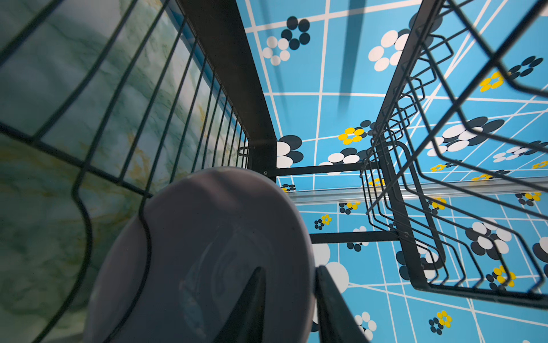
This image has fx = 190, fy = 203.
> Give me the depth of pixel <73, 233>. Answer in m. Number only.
0.101
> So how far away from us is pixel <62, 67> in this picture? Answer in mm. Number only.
99
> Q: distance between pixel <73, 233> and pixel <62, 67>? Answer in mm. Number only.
80
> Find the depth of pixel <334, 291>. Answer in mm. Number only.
72
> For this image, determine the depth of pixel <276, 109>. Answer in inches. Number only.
14.0
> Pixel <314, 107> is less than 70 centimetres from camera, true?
yes
